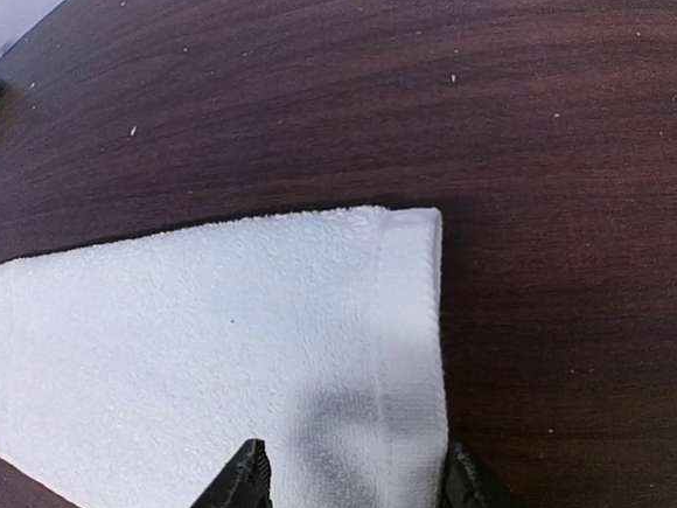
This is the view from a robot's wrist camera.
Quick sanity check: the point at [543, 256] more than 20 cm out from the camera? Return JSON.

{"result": false}

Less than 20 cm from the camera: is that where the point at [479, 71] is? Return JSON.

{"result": true}

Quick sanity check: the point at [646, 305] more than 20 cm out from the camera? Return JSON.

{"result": false}

